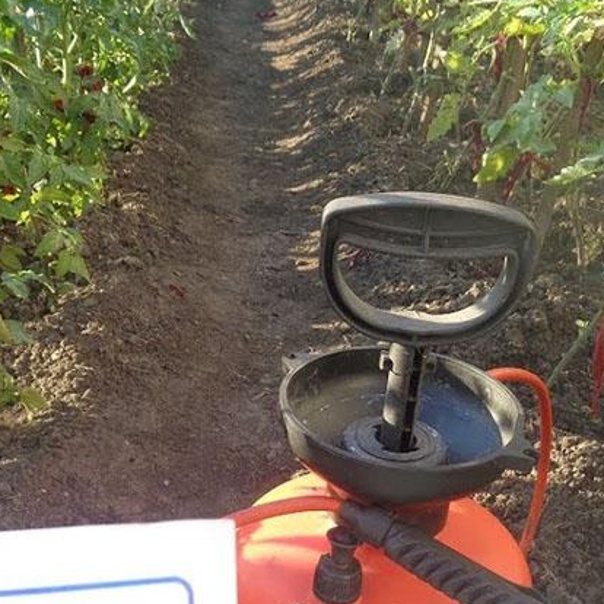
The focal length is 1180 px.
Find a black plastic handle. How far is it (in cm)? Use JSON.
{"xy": [426, 242], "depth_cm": 79.0}
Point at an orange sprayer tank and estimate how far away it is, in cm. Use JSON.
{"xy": [390, 447], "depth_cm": 85.9}
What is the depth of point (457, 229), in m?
0.791
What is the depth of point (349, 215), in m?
0.783
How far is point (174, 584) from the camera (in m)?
0.534
